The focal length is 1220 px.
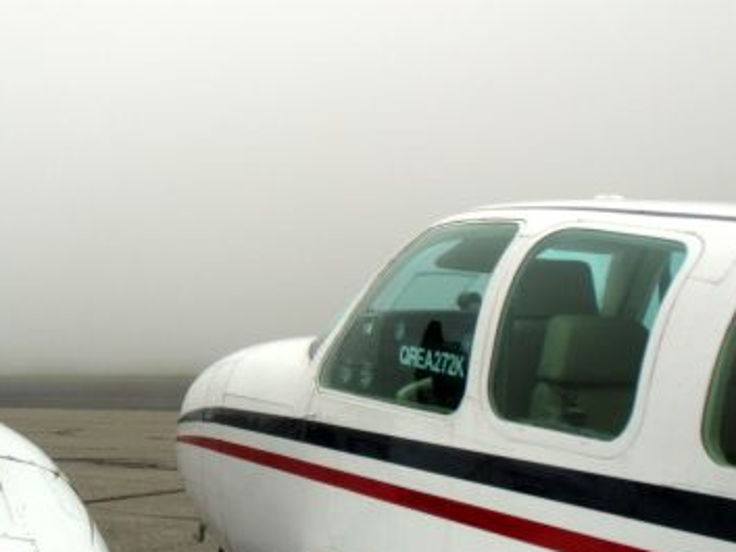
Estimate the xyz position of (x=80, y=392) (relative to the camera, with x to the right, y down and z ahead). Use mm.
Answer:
(-9549, 3875, 39865)

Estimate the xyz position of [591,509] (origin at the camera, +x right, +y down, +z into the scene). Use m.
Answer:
(0.65, 0.68, 3.59)

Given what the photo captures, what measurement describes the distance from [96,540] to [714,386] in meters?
2.00

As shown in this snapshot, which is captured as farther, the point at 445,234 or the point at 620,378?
the point at 445,234

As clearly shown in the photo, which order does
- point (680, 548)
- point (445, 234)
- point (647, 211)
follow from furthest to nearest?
point (445, 234), point (647, 211), point (680, 548)

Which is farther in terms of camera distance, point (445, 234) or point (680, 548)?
point (445, 234)

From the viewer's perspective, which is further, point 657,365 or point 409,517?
point 409,517

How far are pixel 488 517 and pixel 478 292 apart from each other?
3.19 ft

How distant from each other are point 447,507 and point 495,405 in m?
0.39

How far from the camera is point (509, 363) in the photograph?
4232 millimetres

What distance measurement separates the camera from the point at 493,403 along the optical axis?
13.8 feet

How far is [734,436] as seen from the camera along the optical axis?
332cm

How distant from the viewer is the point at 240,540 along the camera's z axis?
5984mm

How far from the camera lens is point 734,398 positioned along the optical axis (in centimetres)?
337

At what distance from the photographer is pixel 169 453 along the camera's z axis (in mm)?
17716

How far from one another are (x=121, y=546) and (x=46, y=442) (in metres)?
9.69

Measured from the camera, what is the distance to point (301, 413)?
17.7 feet

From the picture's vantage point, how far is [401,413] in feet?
15.2

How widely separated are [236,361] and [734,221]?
3.23 meters

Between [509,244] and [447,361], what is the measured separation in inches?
19.1

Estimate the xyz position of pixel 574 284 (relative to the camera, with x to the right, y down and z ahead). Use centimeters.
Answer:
(71, 3, 429)

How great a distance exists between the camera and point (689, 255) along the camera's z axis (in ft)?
12.3

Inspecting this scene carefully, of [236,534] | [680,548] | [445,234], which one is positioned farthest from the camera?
[236,534]
